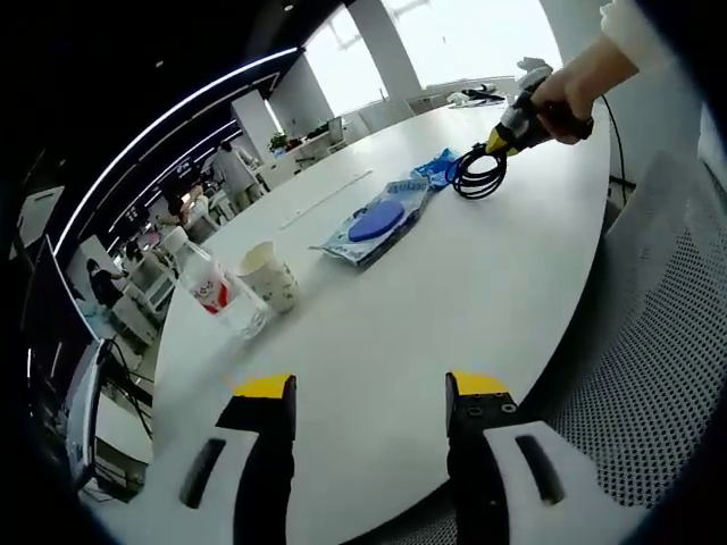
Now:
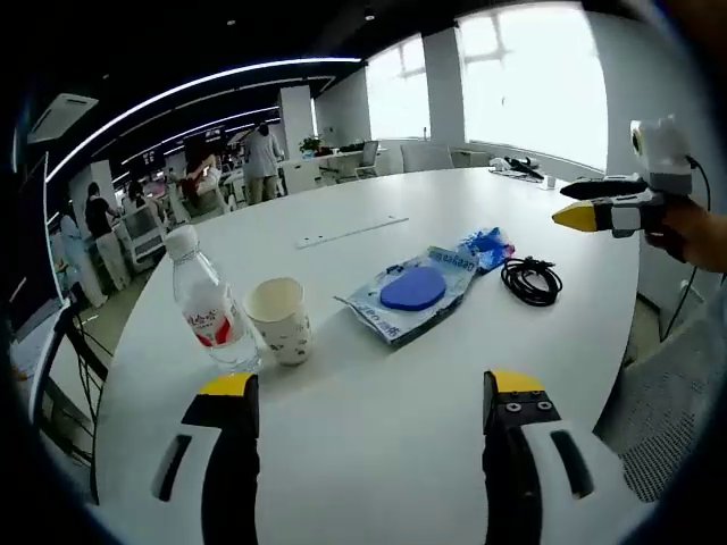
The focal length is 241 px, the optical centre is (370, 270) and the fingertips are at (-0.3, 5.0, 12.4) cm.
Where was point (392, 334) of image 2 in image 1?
[357, 256]
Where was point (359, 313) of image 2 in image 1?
[329, 251]
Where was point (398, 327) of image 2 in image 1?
[363, 251]
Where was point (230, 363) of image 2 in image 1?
[244, 330]
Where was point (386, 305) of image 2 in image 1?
[354, 240]
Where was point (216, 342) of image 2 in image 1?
[220, 306]
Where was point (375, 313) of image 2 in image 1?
[343, 248]
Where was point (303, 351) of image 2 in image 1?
[291, 295]
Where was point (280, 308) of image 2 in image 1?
[258, 261]
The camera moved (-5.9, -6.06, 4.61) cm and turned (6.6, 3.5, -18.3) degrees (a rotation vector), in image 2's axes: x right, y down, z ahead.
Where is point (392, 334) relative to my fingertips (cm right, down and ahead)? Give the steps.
In image 1: (357, 256)
Lens distortion: small
Without the rotation = (357, 256) rotated by (-6.6, -3.5, 18.3) degrees = (343, 278)
Disparity in y = 278 - 334 = -56 px
Pixels from centre = 278 - 270 = 8 px
Depth = (focal length * move down - pixels from centre * move ahead) / disparity = (241 * (-6.06) - 8 * 4.61) / (-56) = (-1460.46 - 36.88) / (-56) = -1497.34 / (-56) = 26.7 cm
Right of the camera ≈ 2.5 cm
Down from the camera ≈ 7.3 cm
From the fingertips = (right, down, depth) - fingertips = (2.5, 7.3, 26.7) - (-0.3, 5.0, 12.4) = (2.8, 2.3, 14.3) cm
If I closed now, would that point be between the fingertips? no
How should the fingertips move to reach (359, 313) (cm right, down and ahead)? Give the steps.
In image 1: (329, 251)
Lens distortion: small
Without the rotation = (329, 251) rotated by (-6.6, -3.5, 18.3) degrees = (318, 264)
Disparity in y = 264 - 313 = -49 px
Pixels from centre = 264 - 270 = -6 px
Depth = (focal length * move down - pixels from centre * move ahead) / disparity = (241 * (-6.06) - (-6) * 4.61) / (-49) = (-1460.46 - (-27.66)) / (-49) = -1432.8 / (-49) = 29.2 cm
Right of the camera = (x - centre x) * depth / focal length = (359 - 370) * 29.2 / 241 = -1.3 cm
Down from the camera = (y - centre y) * depth / focal length = (313 - 270) * 29.2 / 241 = 5.2 cm
From the fingertips = (right, down, depth) - fingertips = (-1.3, 5.2, 29.2) - (-0.3, 5.0, 12.4) = (-1.0, 0.2, 16.8) cm
If I closed now, would that point be between the fingertips? no
